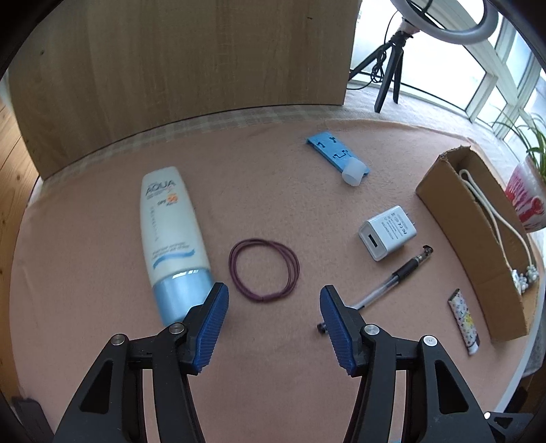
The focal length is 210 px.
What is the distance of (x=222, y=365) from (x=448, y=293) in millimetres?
218

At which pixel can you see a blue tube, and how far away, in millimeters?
(338, 157), 212 millimeters

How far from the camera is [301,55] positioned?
211mm

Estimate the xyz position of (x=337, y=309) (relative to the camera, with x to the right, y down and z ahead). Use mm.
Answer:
(30, 36, 88)

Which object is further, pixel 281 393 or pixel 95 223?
pixel 95 223

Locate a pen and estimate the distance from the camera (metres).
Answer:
[386,283], 0.150 metres

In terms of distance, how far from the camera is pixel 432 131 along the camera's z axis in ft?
1.025

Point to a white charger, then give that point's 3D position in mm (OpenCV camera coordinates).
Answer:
(387,233), at (91, 2, 148)

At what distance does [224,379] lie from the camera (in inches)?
4.39

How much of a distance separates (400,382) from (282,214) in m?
0.178

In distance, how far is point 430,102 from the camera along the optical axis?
0.439 meters

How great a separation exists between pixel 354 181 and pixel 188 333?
0.187 meters

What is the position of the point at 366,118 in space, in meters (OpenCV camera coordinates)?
(0.154, -0.186, 0.284)

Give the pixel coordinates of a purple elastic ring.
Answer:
[264, 271]

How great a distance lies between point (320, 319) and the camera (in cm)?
13.8

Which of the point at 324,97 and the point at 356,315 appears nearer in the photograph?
the point at 356,315

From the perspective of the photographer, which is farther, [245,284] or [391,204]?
[391,204]

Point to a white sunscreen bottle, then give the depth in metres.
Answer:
(174, 239), 0.127 metres

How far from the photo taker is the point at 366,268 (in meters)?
0.159

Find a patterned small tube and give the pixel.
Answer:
[464, 320]

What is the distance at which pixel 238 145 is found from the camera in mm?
214

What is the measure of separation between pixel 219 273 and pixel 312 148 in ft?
0.547

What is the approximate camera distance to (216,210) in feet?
0.563
